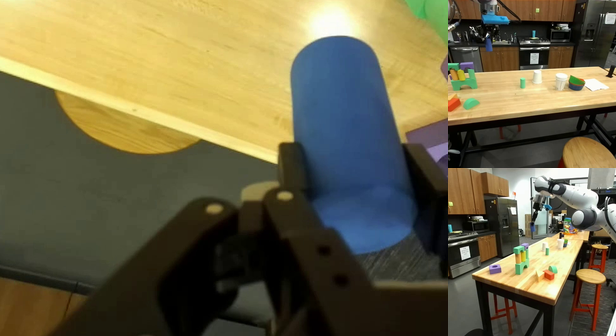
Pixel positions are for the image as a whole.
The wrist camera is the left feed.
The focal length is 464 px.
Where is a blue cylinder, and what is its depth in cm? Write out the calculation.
Pixel: (346, 112)
Edges: (304, 157), (398, 131)
Apparent span = sqrt((398 - 304)**2 + (157 - 131)**2) = 98 px
Physical span ~ 3.6 cm
Depth = focal length * physical span / apparent span = 464 * 3.6 / 98 = 17.0 cm
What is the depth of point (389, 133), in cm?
16.3
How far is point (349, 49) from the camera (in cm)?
18.6
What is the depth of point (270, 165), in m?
1.859
